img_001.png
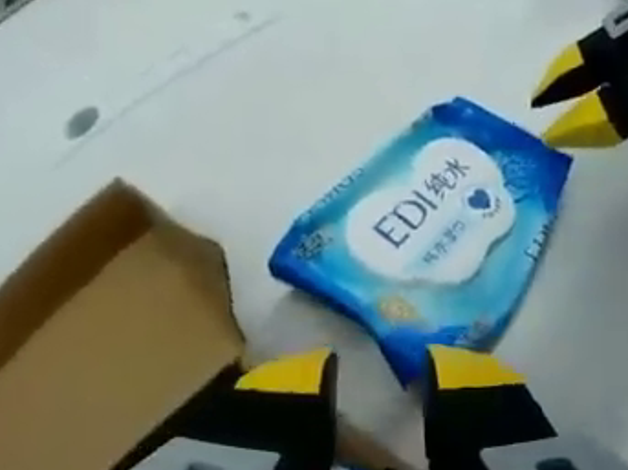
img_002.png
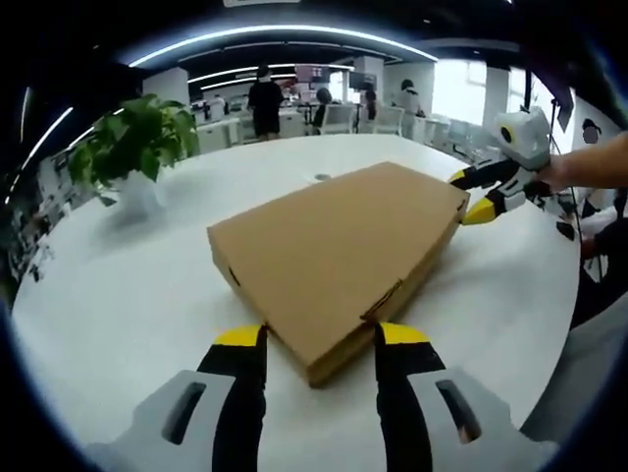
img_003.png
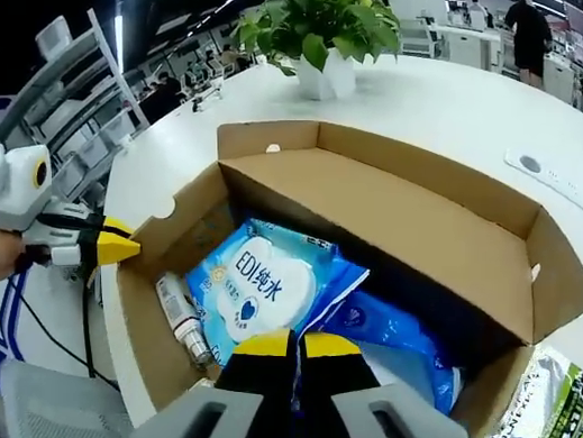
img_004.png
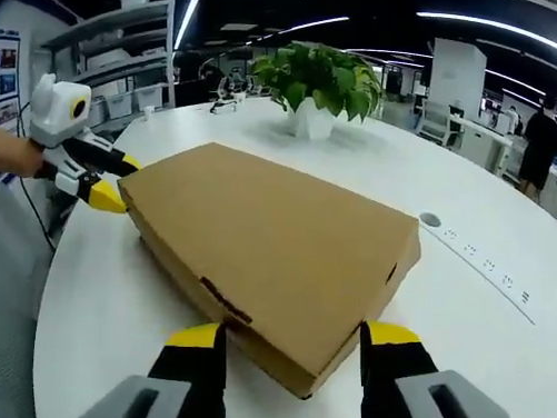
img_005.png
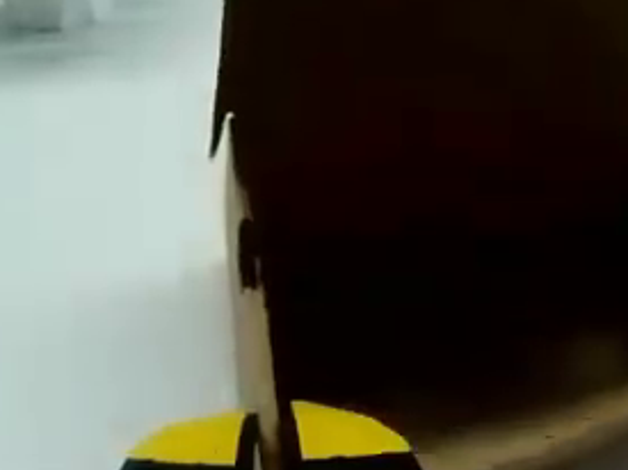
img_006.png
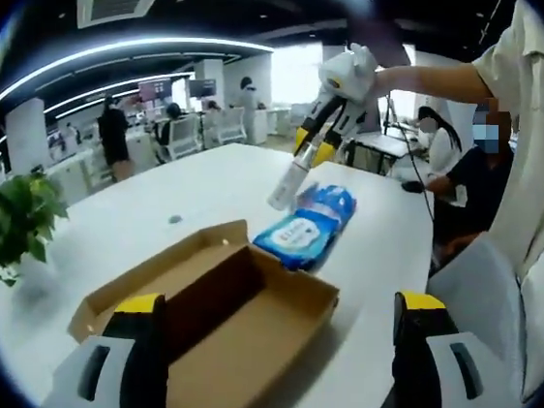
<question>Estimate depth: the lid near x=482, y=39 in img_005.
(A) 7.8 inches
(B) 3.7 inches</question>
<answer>A</answer>
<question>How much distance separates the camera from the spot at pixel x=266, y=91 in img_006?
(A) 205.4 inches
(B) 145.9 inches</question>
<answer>A</answer>
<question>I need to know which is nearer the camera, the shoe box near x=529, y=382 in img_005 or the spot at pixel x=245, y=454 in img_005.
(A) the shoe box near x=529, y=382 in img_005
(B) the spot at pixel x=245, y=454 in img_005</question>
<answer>B</answer>
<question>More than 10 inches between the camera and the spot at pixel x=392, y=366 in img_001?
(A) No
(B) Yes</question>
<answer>A</answer>
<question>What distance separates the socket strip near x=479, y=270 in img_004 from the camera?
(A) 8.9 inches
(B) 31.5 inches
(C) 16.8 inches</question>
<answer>A</answer>
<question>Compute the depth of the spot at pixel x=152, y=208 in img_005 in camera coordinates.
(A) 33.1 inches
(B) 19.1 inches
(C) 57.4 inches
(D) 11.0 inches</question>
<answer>D</answer>
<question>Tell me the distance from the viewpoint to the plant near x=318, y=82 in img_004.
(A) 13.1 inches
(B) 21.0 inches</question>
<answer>B</answer>
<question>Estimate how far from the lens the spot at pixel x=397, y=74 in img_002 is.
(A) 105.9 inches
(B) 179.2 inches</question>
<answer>B</answer>
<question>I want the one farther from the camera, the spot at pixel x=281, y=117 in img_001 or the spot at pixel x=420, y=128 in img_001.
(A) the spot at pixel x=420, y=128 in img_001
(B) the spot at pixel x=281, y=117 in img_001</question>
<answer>B</answer>
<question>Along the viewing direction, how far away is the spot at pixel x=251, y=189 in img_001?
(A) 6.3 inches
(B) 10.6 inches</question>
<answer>B</answer>
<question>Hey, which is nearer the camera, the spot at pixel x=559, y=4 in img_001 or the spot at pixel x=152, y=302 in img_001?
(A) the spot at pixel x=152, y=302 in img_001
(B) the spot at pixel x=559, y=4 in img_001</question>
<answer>A</answer>
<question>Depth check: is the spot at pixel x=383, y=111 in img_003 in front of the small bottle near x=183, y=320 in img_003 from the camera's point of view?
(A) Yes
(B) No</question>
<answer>B</answer>
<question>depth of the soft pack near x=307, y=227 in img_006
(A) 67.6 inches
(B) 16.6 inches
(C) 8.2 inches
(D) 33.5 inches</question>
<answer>B</answer>
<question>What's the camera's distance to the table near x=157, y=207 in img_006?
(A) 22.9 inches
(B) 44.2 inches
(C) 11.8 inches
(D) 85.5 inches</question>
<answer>A</answer>
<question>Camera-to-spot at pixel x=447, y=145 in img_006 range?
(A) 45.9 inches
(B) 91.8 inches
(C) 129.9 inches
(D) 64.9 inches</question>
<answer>A</answer>
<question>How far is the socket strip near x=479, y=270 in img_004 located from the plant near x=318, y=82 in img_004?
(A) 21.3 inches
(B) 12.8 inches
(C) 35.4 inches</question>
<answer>A</answer>
